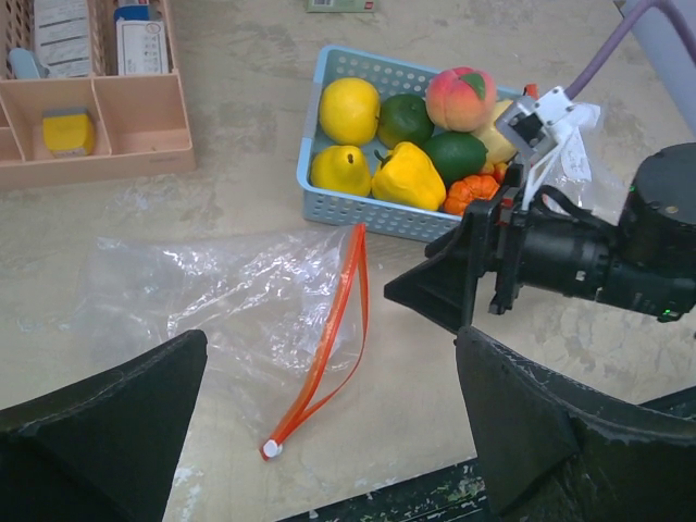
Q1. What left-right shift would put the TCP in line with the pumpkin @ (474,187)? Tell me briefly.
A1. Measured left/right from the fingertips, the pumpkin @ (474,187) sits 151 millimetres right.

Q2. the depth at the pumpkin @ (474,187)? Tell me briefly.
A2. From where the picture was taken, the pumpkin @ (474,187) is about 491 millimetres away.

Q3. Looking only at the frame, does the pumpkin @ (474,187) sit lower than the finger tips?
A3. No.

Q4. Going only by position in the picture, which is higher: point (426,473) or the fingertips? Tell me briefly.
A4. The fingertips are higher in the picture.

